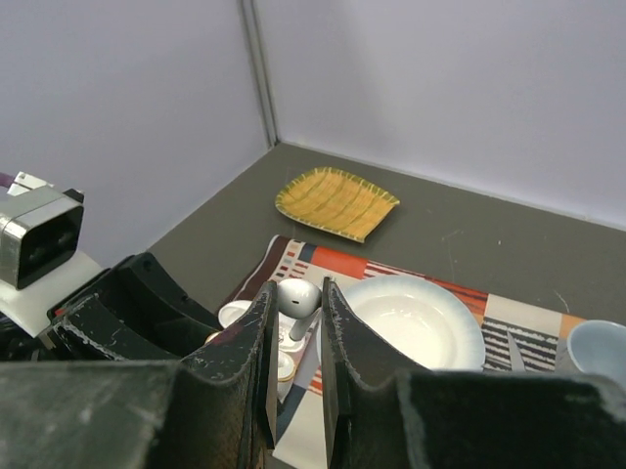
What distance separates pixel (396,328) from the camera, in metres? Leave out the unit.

0.529

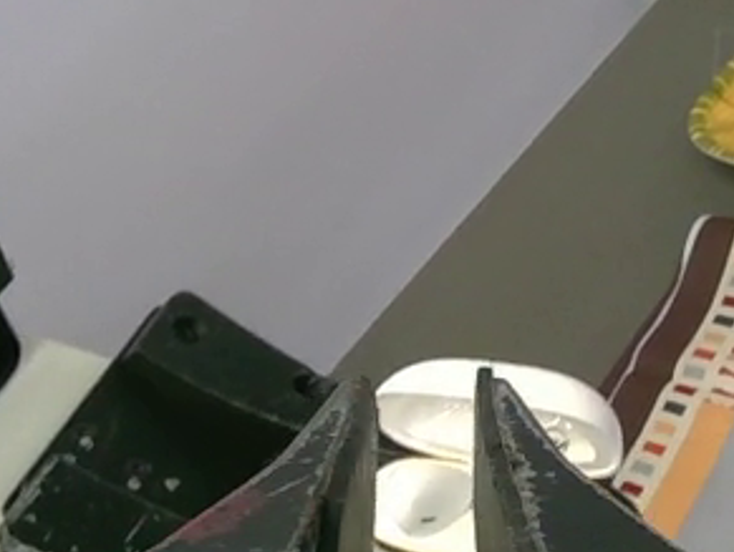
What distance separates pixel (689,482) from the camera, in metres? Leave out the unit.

0.540

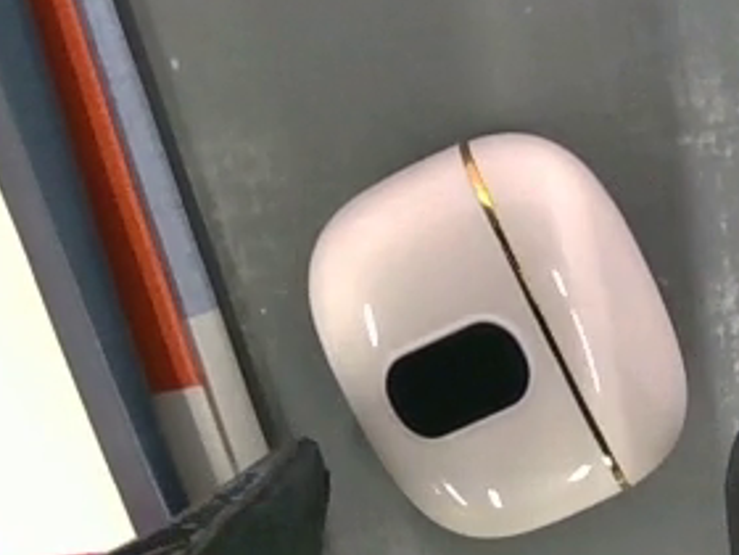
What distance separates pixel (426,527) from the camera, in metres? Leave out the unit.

0.163

